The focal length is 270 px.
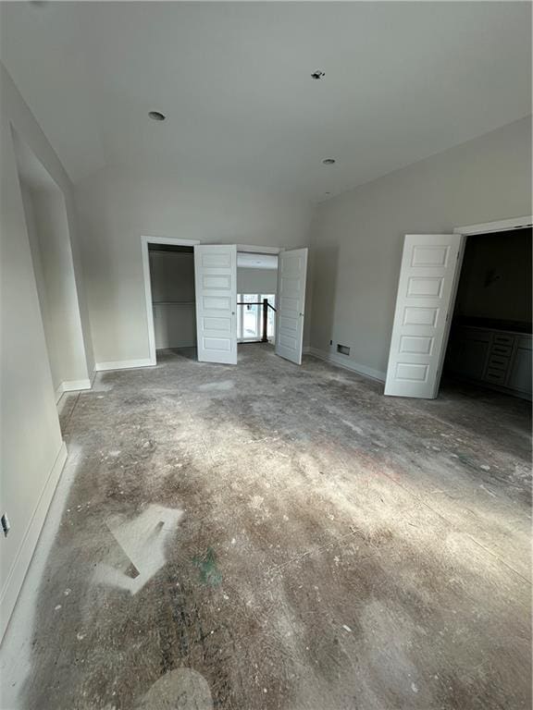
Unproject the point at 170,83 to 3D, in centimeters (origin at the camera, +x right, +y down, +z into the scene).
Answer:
(-81, -229, 227)

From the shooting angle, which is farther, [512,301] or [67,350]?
[512,301]

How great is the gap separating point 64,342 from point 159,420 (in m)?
1.80

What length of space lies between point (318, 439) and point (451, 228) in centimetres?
295

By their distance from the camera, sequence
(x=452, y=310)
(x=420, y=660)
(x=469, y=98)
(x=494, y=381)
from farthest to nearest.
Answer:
(x=494, y=381)
(x=452, y=310)
(x=469, y=98)
(x=420, y=660)

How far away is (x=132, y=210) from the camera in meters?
4.10

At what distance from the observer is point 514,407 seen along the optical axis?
3.35m

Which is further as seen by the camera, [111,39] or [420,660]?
[111,39]

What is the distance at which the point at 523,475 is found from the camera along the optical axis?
6.95 feet

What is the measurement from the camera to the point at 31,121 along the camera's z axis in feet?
7.15

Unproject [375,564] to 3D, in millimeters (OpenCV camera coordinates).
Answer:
(572, 1102, 1413)

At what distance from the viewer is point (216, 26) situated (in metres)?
1.75

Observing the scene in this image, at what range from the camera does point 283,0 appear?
1.58m

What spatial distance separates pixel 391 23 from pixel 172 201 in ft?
11.4

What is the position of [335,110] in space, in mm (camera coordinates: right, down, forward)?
(661, -2347, 2576)

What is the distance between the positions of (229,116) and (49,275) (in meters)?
2.72

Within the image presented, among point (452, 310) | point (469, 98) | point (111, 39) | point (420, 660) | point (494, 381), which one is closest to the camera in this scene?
point (420, 660)

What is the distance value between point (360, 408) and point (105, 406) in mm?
2981

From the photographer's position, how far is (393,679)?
1000 mm

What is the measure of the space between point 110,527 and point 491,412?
12.9 ft

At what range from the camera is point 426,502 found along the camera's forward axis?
5.98 feet

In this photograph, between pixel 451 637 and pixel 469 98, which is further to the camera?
pixel 469 98

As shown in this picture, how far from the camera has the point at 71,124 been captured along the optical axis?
2.60 metres
